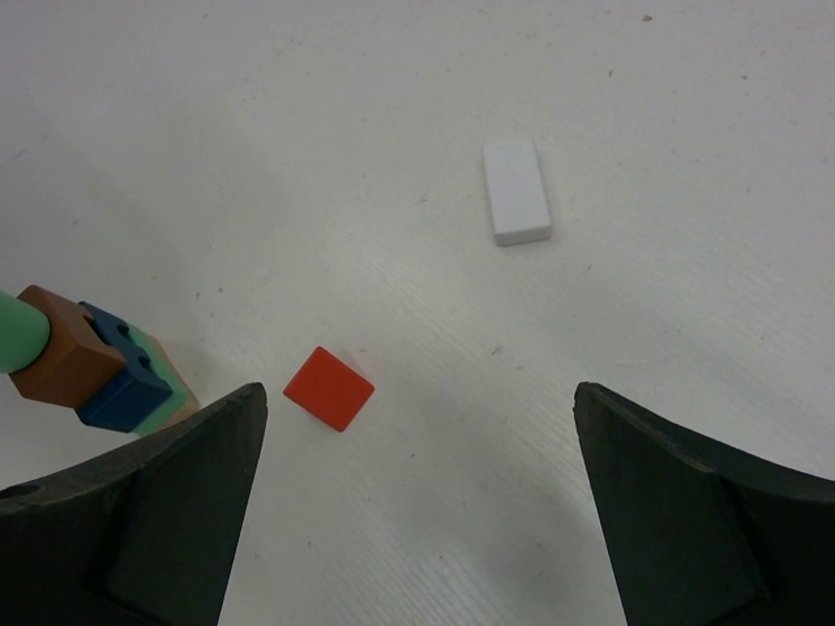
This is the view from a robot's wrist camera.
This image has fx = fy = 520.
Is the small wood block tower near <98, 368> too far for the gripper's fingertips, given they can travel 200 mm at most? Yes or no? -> No
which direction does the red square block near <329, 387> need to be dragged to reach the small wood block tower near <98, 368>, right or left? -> Left
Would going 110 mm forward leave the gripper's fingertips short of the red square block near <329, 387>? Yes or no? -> No
